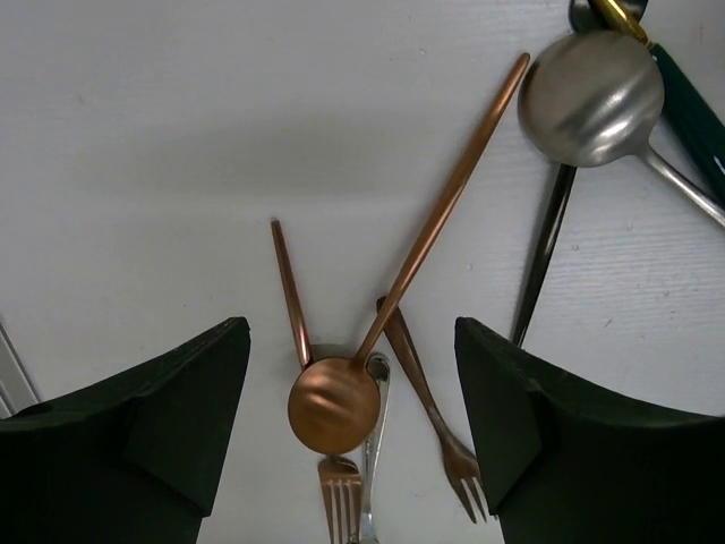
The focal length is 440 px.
end effector tip to the copper fork at pixel 341,481 distance - 178 mm.
closest to fingertips between the copper spoon at pixel 333,405 and the silver spoon at pixel 593,90 - The copper spoon.
